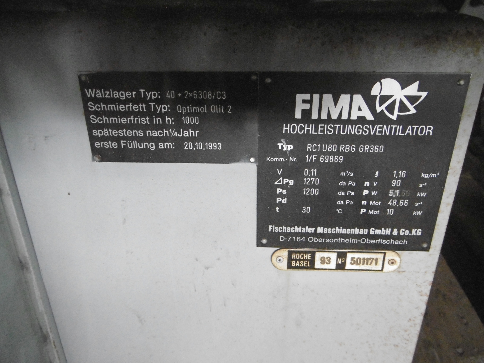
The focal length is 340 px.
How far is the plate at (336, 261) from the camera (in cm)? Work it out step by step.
Opposite edges: (271, 259), (400, 261)
Real size ≈ 10.3 cm
Size in the image = √((400 − 271)² + (261 − 259)²) = 129 px
Depth = focal length × real size ÷ size in the image = 340 × 10.3 ÷ 129 = 27.1 cm
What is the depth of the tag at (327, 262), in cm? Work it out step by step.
Opposite edges: (270, 258), (400, 261)
Real size ≈ 10.3 cm
Size in the image = √((400 − 270)² + (261 − 258)²) = 130 px
Depth = focal length × real size ÷ size in the image = 340 × 10.3 ÷ 130 = 26.9 cm
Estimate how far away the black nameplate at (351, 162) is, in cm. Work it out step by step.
Opposite edges: (257, 158), (451, 158)
Real size ≈ 13.9 cm
Size in the image = 451 − 257 = 194 px
Depth = focal length × real size ÷ size in the image = 340 × 13.9 ÷ 194 = 24.4 cm
